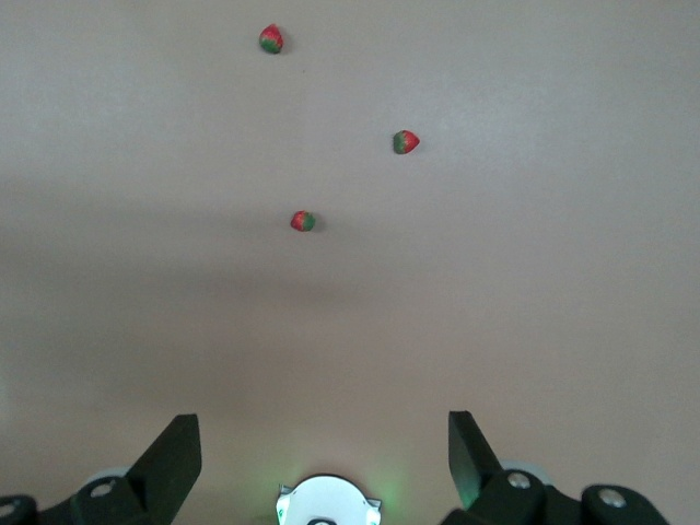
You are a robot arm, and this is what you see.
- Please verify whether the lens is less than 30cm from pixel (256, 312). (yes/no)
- No.
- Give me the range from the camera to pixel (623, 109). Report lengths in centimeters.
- 58.3cm.
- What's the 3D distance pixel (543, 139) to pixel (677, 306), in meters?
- 0.332m.
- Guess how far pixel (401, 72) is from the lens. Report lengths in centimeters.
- 59.8cm.
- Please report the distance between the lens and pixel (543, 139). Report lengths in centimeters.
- 60.1cm.
